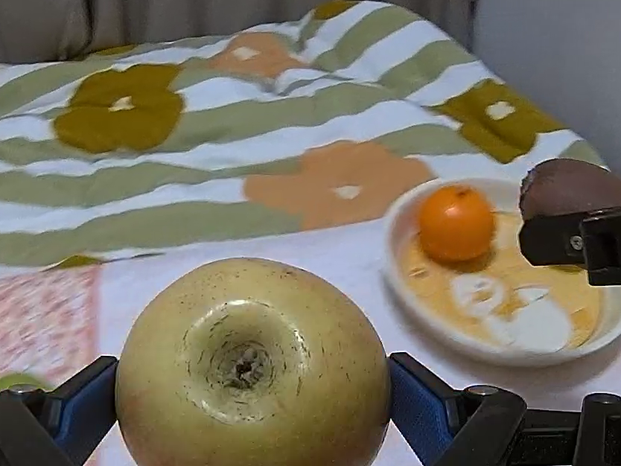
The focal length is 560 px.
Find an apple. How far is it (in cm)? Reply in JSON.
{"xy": [252, 385], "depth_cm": 11.7}
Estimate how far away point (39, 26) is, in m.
1.154
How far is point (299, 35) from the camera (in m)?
1.285
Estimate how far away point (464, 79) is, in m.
1.022
